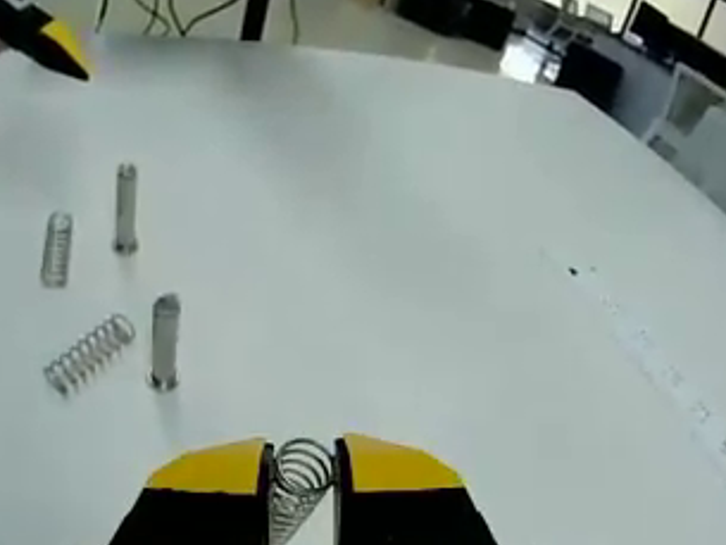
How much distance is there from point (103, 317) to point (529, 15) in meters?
6.004

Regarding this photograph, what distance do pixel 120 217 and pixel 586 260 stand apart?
0.410m

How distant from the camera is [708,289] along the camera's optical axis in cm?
52.2

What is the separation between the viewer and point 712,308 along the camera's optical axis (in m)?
0.489

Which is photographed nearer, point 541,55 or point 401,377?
point 401,377

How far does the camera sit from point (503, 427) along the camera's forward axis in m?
0.281

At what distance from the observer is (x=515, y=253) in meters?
0.427

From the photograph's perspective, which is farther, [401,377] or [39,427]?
[401,377]

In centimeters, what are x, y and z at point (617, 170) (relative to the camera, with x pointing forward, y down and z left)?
(72.3, -15.0, -41.2)

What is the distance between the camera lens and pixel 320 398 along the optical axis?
0.846ft

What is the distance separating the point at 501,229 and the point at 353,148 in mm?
161

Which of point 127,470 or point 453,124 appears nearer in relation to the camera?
point 127,470

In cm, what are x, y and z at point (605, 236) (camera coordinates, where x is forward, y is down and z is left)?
(52.0, -3.3, -27.4)

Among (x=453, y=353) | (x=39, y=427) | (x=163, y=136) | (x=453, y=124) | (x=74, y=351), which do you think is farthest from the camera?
(x=453, y=124)

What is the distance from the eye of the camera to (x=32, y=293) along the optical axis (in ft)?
0.775

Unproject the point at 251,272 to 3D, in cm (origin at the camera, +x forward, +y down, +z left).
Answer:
(31.1, 0.0, 7.0)

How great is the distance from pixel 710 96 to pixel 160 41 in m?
2.207

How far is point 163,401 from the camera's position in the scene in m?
0.224

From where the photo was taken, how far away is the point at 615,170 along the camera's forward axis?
0.718 meters

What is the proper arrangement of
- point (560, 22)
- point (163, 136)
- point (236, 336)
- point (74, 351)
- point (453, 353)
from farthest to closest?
point (560, 22)
point (163, 136)
point (453, 353)
point (236, 336)
point (74, 351)

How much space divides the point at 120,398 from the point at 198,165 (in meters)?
0.221

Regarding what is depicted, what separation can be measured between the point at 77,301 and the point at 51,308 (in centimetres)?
1.6

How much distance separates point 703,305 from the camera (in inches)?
19.11
